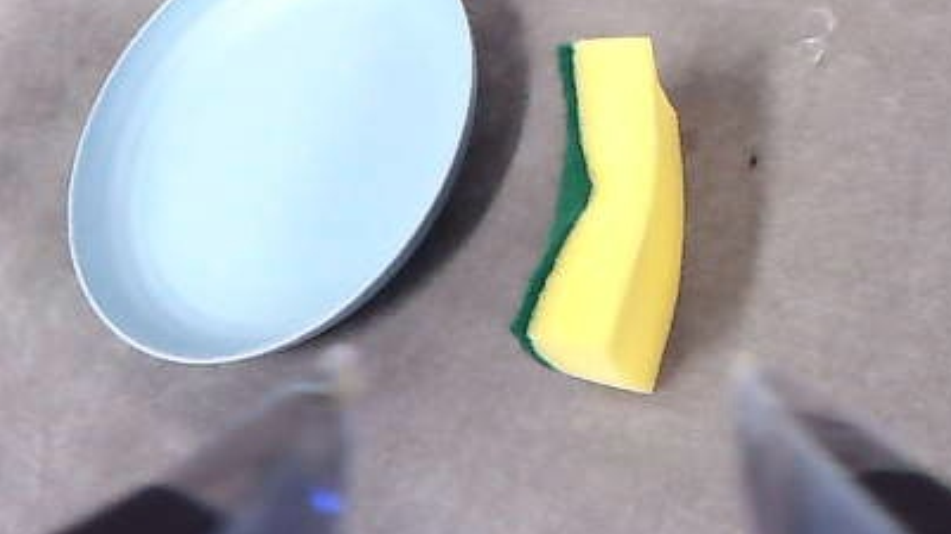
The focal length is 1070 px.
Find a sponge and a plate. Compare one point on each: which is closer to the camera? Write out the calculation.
Sponge: at (601, 302), depth: about 30.6 cm
Plate: at (273, 141), depth: about 46.5 cm
Compare the depths: 30.6 < 46.5
Answer: sponge
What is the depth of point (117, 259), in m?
0.455
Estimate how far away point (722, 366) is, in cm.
34.9
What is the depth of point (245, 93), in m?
0.483
